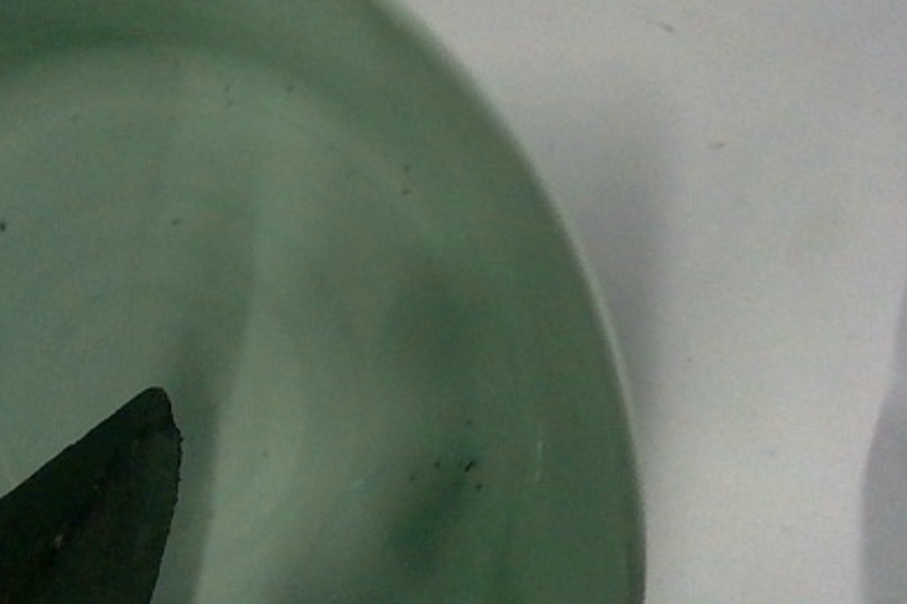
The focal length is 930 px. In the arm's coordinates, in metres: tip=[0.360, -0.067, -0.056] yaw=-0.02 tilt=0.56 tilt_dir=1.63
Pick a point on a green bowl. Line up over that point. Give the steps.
Green bowl: pixel (77, 140)
Spot straight below the gripper: (557, 409)
Error right in the image ≈ -0.063 m
Error up in the image ≈ 0.033 m
Image right, in the arm's axes = (cos(yaw), sin(yaw)) = (cos(-0.02), sin(-0.02)) = (1.000, -0.020)
Image up, in the arm's axes = (-sin(yaw), cos(yaw)) = (0.020, 1.000)
Move = error right * image right + error up * image up = -0.063 * (1.000, -0.020) + 0.033 * (0.020, 1.000) = (-0.062, 0.034) m
Target = tip + move = (0.360, -0.067) + (-0.062, 0.034) = (0.298, -0.033) m
Distance to move = sqrt((-0.062)^2 + 0.034^2) = 0.071 m
Lined up already (within 0.02 m)? 0.071 >= 0.02, so no
